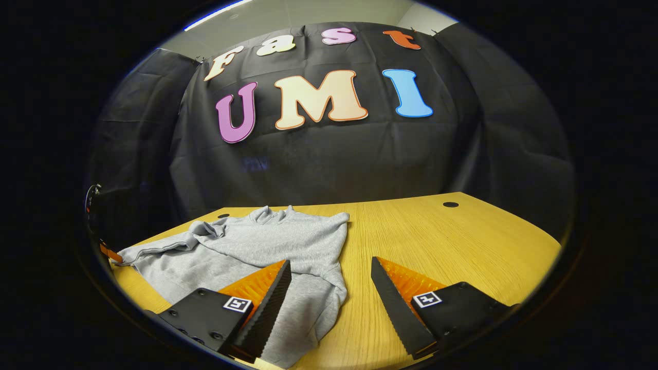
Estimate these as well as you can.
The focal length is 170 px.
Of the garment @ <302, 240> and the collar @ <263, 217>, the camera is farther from the collar.
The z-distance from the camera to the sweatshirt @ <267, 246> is 28.4 cm.
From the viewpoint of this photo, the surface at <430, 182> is 61.2 cm away.
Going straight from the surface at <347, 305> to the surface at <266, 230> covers 30.7 cm.
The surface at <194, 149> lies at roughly 67.1 cm from the camera.
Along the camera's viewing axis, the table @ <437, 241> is 27.6 cm out.
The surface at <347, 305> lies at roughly 15.7 cm from the camera.
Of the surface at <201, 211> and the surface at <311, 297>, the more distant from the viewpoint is the surface at <201, 211>.
